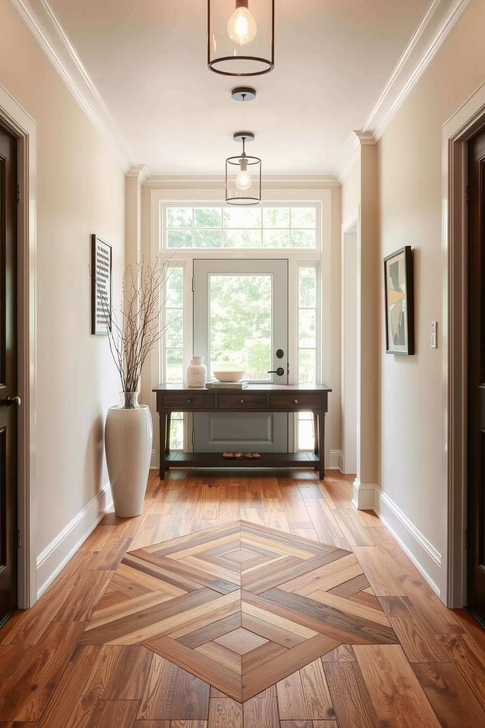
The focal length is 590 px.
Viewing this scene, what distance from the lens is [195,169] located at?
5164mm

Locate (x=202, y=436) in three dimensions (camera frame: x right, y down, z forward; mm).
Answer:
(-373, 679, 5500)

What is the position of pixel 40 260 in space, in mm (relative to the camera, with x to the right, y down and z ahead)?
(-971, -498, 2830)

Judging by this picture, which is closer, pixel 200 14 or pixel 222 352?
pixel 200 14

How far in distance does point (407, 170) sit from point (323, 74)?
72 centimetres

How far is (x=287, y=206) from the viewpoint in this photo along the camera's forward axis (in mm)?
5523

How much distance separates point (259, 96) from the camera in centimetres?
356

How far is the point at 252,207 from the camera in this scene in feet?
18.1

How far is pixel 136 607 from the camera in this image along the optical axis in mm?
2658

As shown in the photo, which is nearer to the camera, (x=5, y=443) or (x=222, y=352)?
(x=5, y=443)

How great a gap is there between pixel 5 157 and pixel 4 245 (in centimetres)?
36

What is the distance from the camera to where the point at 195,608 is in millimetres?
2641

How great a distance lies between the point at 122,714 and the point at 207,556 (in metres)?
1.43

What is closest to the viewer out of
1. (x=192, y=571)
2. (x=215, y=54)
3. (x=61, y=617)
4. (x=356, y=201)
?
(x=215, y=54)

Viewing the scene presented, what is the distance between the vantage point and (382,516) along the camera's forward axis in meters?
4.00

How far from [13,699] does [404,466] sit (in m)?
2.36

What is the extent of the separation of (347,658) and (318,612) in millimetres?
386

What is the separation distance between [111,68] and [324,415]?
126 inches

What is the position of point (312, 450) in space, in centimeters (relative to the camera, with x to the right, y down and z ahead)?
(67, 83, 560)

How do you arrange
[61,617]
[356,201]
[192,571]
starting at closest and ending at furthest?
1. [61,617]
2. [192,571]
3. [356,201]

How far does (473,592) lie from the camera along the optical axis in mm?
2578

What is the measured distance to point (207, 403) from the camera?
5.04 meters
